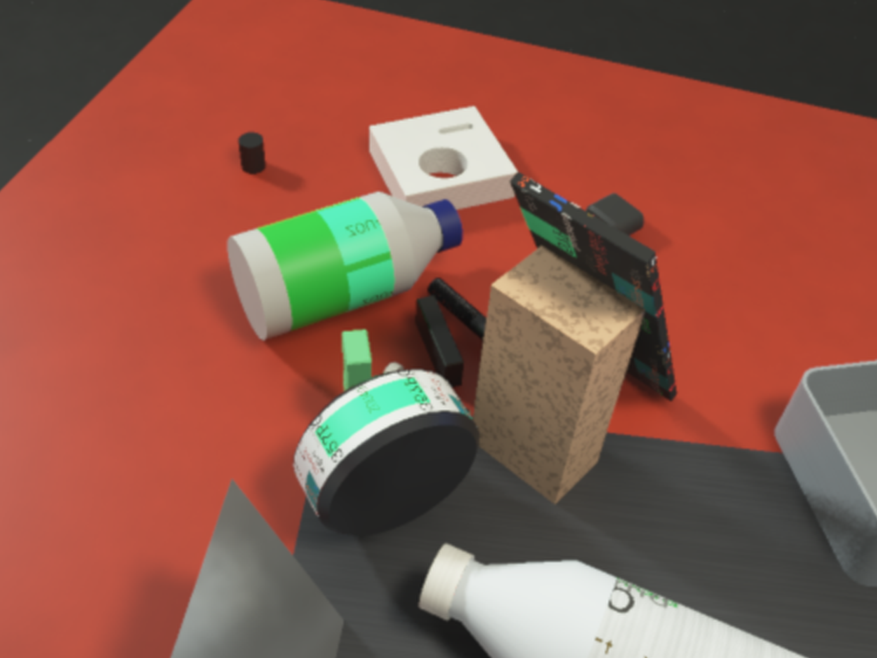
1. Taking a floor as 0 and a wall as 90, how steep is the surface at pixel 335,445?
~43°
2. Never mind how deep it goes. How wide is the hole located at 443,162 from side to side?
~3 cm
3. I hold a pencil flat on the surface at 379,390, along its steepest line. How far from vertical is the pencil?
~88°
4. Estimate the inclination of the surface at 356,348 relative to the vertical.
~89°
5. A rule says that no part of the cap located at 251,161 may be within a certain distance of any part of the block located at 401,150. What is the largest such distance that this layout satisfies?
~7 cm
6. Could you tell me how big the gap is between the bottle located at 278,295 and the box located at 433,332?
~1 cm
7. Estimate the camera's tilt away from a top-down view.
~42°
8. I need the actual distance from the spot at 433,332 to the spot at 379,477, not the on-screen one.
~13 cm
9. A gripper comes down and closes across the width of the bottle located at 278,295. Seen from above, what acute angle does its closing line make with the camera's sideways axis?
~58°
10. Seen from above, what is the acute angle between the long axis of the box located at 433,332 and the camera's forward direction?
~22°
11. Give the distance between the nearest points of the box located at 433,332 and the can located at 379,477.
~4 cm
